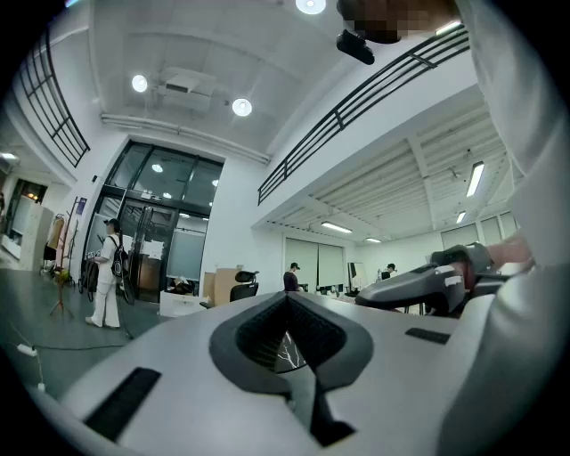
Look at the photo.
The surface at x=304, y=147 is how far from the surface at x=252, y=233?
roughly 2.68 m
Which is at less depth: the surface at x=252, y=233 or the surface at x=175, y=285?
the surface at x=175, y=285
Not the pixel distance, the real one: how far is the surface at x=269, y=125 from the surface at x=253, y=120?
Looks like 0.52 m.
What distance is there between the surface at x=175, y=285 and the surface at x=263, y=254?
roughly 2.44 m
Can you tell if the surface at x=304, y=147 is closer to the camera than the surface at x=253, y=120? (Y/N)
Y
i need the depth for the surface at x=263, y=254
Roughly 3.95 m from the viewpoint.
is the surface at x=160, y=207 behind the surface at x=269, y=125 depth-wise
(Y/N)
N
